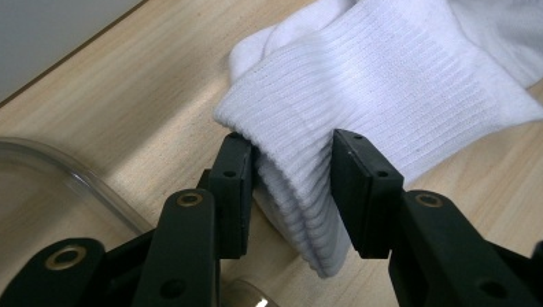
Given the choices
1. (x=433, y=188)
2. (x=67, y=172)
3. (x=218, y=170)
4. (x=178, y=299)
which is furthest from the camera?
(x=433, y=188)

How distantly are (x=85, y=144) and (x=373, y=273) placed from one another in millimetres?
119

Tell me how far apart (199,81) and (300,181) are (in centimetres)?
6.3

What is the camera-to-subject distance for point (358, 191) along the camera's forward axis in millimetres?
77

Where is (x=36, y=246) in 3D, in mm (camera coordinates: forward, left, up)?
(97, 77, -30)

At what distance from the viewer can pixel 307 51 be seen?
10.1 cm

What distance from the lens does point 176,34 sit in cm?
12.3

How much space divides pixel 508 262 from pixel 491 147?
0.330 ft

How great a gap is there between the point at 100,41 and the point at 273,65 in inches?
2.84

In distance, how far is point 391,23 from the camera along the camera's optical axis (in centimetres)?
11.0

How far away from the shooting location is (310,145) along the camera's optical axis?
0.300 feet

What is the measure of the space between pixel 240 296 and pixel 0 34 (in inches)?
4.17

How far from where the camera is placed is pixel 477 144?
13.9 centimetres

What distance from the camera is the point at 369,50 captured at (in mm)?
109

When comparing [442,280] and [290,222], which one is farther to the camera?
[290,222]

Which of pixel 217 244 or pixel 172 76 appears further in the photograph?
pixel 172 76

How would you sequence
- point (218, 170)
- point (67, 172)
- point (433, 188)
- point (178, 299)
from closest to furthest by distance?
point (178, 299) → point (218, 170) → point (67, 172) → point (433, 188)

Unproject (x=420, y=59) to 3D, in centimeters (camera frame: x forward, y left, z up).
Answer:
(10.7, -5.4, 3.4)

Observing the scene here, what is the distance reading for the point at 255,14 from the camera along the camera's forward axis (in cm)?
13.2

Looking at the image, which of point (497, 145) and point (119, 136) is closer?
point (119, 136)

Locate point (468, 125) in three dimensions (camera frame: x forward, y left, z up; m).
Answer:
(0.109, -0.073, 0.010)

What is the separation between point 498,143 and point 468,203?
0.037 metres

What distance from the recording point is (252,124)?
88 millimetres
